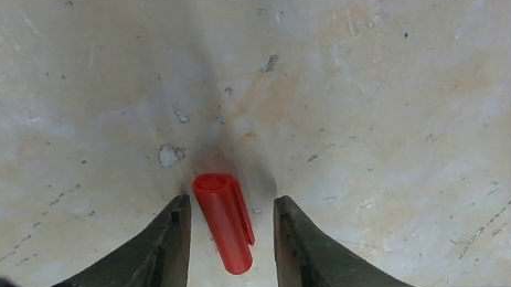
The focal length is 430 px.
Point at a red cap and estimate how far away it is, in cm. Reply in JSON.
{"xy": [219, 194], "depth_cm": 13.9}
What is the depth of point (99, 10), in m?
0.12
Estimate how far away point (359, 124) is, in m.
0.14
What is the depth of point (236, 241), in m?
0.15
